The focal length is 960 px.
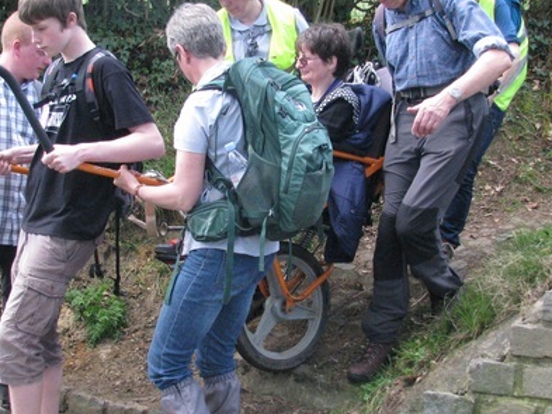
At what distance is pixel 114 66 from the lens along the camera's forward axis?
3951 mm

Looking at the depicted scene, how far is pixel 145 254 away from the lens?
6.04 m

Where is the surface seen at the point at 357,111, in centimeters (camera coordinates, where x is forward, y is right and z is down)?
(491, 41, -49)

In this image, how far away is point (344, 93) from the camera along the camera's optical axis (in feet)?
16.0

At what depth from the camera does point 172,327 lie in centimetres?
380

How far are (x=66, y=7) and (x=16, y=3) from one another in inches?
158

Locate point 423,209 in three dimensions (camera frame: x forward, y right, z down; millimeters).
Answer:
(4518, 688, 13)

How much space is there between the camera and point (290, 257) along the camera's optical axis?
14.0ft

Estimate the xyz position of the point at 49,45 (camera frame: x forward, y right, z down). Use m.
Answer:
(4.00, -0.94, -0.67)

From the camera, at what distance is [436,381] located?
14.6ft

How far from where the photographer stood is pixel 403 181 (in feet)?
15.4

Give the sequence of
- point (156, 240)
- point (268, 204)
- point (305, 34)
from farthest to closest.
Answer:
point (156, 240), point (305, 34), point (268, 204)

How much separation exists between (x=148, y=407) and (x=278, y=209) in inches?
64.7

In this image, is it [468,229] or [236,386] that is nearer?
[236,386]

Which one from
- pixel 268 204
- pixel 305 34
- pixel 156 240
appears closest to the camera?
pixel 268 204

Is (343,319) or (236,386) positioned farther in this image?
(343,319)

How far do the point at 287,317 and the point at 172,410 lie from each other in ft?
3.78

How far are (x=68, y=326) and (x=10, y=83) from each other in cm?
219

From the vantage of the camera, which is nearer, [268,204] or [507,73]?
[268,204]

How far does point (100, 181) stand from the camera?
4.07m

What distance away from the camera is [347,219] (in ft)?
15.7

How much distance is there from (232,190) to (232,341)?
28.4 inches

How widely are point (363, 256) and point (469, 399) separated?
5.65 ft
